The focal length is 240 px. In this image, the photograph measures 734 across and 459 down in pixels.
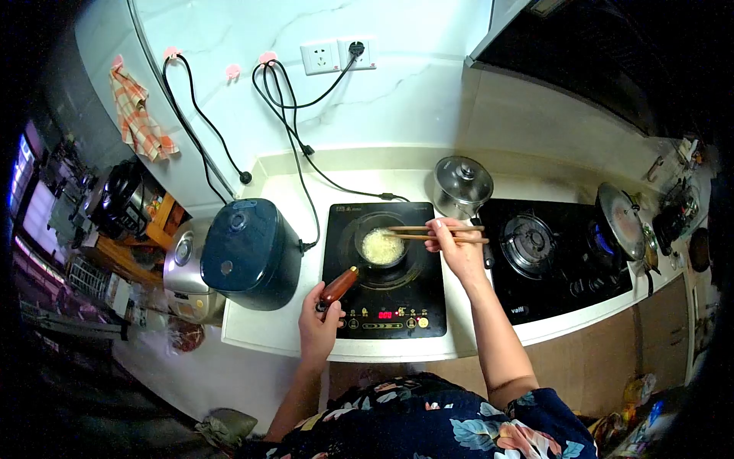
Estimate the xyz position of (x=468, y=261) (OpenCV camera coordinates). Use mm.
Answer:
(160, 47, 346)

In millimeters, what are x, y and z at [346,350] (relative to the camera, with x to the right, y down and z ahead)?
(-49, 276, 494)

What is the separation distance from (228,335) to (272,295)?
235 mm

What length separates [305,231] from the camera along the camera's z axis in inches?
25.22

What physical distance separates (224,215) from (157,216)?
340 mm

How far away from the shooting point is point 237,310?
54.3 cm

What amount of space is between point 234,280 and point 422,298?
1.311ft

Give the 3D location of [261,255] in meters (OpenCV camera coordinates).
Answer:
(-0.211, 0.048, 0.434)

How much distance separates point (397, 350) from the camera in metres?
0.481

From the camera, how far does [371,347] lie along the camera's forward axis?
493mm

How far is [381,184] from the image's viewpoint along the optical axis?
2.338 feet

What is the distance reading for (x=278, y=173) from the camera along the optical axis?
762 mm

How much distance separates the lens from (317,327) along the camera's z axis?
0.377m

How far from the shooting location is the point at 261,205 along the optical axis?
0.488 m

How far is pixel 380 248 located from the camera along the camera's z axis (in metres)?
0.541
